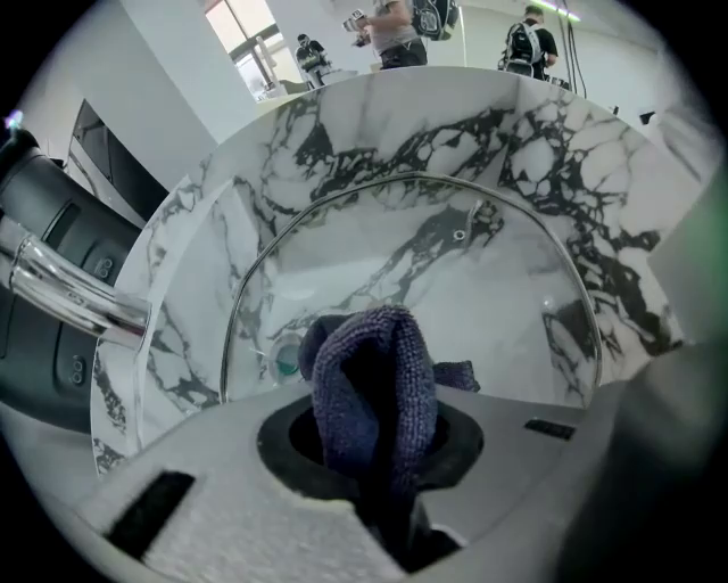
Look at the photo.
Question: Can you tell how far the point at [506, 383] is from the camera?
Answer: 0.113 metres

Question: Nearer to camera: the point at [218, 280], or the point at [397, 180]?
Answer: The point at [218, 280]

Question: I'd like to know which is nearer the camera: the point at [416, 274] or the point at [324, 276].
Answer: The point at [416, 274]

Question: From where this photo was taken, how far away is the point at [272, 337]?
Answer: 0.198 metres

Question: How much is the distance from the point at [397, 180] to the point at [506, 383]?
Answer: 0.240 metres

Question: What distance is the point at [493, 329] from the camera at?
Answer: 0.135 metres

